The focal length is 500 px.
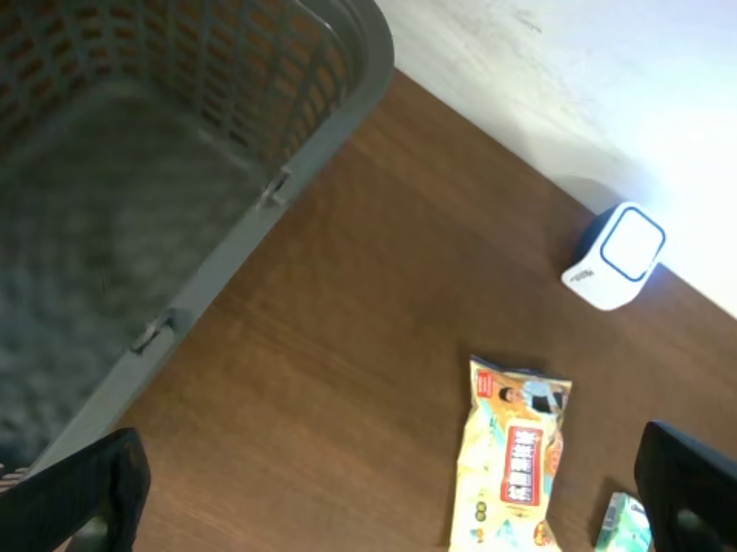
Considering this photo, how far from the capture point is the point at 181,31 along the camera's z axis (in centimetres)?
47.0

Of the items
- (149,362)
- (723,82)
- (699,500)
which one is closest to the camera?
(699,500)

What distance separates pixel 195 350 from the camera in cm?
51.8

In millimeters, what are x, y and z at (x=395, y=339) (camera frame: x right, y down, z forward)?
(32, 75, 585)

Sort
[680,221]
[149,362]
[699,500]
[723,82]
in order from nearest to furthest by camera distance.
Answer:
[699,500]
[149,362]
[723,82]
[680,221]

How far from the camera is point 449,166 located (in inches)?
26.77

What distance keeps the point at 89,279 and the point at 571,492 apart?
585mm

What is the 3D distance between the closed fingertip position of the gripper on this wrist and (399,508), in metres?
0.486

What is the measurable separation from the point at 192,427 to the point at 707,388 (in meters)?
0.701

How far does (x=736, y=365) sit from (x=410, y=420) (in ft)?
1.790

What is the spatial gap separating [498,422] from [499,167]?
0.357 metres

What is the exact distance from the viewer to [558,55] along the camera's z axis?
57.2cm

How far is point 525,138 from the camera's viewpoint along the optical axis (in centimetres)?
69.4

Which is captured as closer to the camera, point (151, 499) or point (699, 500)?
point (699, 500)

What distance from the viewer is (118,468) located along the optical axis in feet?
0.287

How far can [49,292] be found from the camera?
1.539ft

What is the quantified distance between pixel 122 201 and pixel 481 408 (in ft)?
1.449

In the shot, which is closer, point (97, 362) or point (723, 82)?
point (97, 362)

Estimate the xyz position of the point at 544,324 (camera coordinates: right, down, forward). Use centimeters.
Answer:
(23.4, 6.4, 65.1)

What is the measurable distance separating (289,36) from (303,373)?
1.081 feet

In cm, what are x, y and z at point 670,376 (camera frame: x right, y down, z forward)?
(43.3, 14.4, 68.7)

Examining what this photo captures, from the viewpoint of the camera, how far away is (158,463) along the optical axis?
1.573ft

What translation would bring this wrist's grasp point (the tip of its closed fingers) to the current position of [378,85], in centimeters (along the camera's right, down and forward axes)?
(0.3, -16.4, 24.3)

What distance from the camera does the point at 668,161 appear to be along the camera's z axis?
1.985ft

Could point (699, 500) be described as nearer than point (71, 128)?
Yes

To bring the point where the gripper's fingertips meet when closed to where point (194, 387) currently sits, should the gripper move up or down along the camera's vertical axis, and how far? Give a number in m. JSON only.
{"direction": "down", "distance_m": 0.077}

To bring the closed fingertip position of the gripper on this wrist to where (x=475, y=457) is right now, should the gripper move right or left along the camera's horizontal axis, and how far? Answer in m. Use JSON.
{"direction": "right", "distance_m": 0.115}
